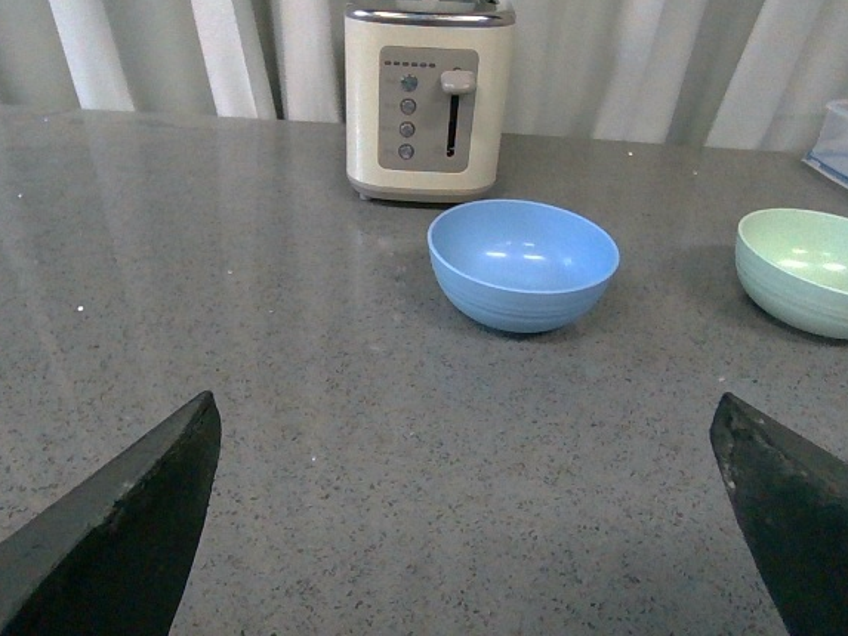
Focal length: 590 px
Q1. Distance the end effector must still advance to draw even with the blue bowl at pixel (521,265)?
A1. 13.6 inches forward.

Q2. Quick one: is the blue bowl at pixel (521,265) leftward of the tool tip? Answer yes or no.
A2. no

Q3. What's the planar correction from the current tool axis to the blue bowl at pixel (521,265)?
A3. 3.4 inches right / 6.0 inches down.

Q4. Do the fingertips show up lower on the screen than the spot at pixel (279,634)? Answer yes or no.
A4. No.

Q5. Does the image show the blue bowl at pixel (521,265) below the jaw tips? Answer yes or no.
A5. No.

